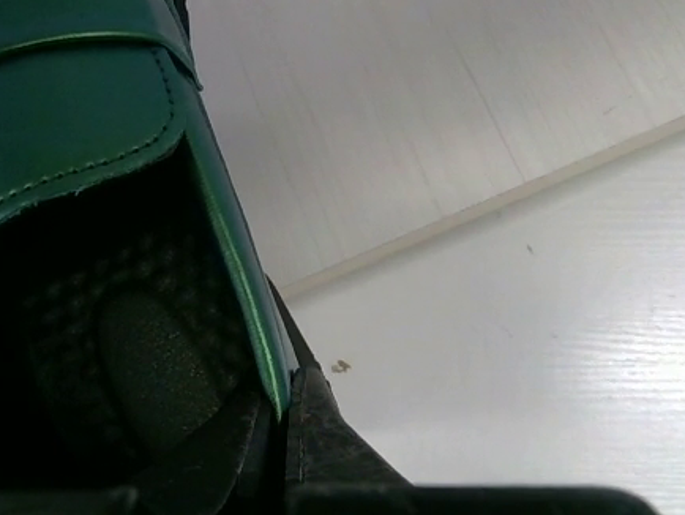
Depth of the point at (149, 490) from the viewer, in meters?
0.072 meters
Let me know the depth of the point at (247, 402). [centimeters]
11.2 centimeters
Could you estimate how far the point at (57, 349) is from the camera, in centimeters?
15.4 centimeters
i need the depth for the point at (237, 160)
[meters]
0.279 meters
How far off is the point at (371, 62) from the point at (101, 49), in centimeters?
18.7 centimeters
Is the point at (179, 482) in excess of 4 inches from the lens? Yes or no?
no
